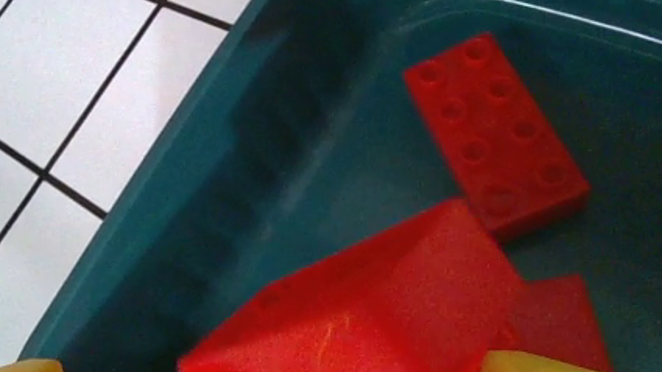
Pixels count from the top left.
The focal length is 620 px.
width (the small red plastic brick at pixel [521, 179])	3.1 centimetres.
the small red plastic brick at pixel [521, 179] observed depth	18.3 centimetres.
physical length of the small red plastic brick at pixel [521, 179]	6.4 centimetres.
